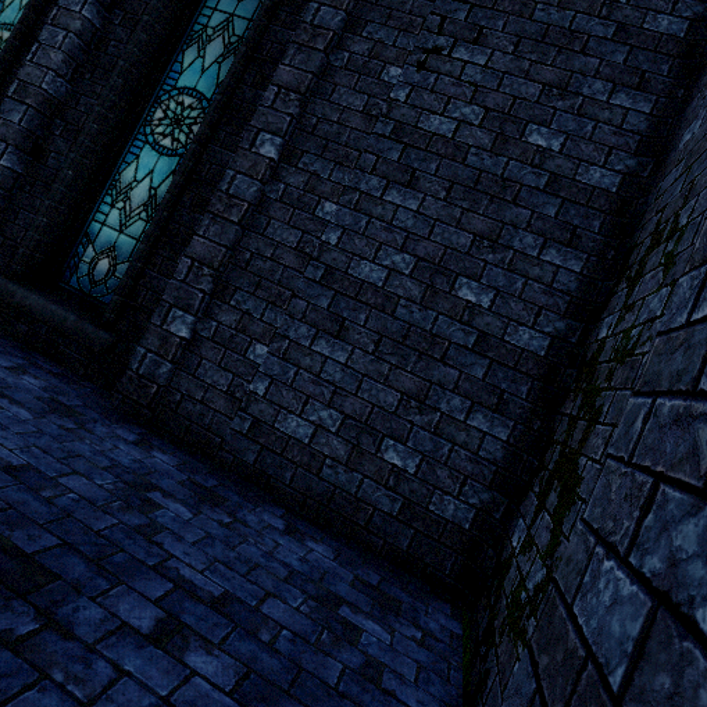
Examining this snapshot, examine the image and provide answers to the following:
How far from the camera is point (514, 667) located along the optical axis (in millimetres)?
2108

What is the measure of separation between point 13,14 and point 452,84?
20.1 ft

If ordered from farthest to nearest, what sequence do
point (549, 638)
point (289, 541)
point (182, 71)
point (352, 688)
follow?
point (182, 71)
point (289, 541)
point (352, 688)
point (549, 638)

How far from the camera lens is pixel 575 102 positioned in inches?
147

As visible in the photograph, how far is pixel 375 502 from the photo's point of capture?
12.7ft

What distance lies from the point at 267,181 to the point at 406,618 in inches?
154

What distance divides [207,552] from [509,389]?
2502 mm

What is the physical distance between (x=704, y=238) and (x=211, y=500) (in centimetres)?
343

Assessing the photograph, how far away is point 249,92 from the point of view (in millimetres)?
4768

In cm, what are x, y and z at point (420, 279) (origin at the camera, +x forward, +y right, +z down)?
(393, 61, -67)

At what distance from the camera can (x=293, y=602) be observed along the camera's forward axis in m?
2.74

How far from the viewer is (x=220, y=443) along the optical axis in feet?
14.0

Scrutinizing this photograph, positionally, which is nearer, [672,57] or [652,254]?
[652,254]

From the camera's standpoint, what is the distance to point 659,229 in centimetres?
270

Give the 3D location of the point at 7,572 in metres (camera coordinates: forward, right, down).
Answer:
(2.10, -1.48, 0.93)

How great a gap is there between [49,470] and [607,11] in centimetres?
577

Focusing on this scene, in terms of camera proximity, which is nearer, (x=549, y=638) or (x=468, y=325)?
(x=549, y=638)

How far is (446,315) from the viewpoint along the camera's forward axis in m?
3.85

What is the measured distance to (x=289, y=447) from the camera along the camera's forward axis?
13.4ft

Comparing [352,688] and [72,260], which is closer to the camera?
[352,688]

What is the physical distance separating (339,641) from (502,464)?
1808mm

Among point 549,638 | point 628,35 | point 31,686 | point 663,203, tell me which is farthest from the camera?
point 628,35

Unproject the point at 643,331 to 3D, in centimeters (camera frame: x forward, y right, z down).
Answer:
(222, 152, -12)
